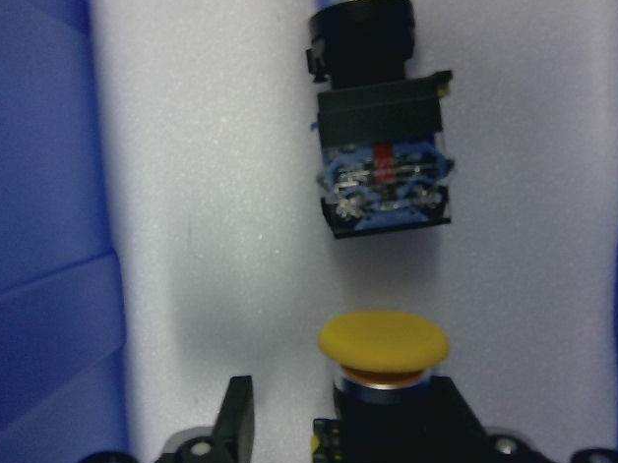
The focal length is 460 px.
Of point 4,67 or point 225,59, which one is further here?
point 225,59

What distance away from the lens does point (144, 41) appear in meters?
0.147

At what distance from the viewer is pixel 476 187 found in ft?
0.495

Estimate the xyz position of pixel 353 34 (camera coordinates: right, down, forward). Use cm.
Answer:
(1.2, -5.1, 11.8)

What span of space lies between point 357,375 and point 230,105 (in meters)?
0.093

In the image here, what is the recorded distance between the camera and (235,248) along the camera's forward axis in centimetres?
15.5

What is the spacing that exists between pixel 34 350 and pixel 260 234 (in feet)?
0.237

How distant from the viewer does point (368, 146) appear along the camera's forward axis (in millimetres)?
120

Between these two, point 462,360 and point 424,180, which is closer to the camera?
point 424,180

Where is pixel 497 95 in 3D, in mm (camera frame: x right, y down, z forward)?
(61, -44, 147)

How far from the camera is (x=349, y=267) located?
156 mm

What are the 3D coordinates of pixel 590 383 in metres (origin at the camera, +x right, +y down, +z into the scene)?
(0.098, 0.053, 0.158)

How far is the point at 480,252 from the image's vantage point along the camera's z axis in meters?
0.154

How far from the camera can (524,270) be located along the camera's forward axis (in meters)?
0.154

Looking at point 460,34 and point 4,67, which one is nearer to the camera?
point 4,67

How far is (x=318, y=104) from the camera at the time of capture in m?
0.120

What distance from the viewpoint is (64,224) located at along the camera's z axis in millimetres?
131

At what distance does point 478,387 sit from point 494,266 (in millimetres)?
43

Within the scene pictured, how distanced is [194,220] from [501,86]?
110mm
